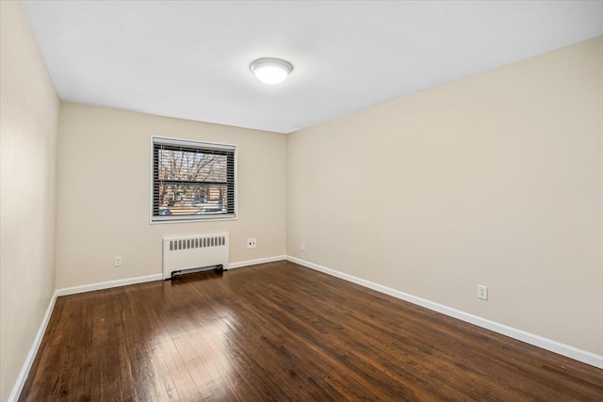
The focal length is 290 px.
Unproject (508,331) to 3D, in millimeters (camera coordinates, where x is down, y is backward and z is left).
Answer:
(1126, -2467, -1779)

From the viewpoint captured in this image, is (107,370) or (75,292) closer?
(107,370)

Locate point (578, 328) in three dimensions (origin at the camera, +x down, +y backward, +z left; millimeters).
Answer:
(940, -2119, -2050)

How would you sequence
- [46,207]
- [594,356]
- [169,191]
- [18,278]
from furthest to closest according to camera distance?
[169,191] > [46,207] > [594,356] > [18,278]

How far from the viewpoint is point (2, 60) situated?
54.7 inches

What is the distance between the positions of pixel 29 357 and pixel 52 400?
0.54 meters

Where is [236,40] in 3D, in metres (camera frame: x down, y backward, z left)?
(-1.19, -2.11, 0.47)

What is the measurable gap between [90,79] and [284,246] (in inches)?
145

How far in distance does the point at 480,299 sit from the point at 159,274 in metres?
3.93

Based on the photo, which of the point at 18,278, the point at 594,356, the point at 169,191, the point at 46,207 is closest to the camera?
the point at 18,278

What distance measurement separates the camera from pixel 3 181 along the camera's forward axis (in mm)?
1435

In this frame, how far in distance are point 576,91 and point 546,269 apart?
4.49 ft

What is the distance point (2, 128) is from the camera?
1.39m

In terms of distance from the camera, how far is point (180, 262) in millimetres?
4176

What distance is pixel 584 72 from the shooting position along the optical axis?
6.88ft

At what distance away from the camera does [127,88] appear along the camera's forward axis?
9.87 ft

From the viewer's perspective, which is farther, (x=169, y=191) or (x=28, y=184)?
(x=169, y=191)

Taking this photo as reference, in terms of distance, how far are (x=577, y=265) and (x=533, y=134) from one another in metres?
1.06

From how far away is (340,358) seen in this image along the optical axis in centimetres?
213

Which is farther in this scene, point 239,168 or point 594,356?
point 239,168

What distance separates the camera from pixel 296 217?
16.6 feet

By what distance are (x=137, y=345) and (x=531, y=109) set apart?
373 cm

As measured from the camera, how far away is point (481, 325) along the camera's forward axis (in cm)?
263
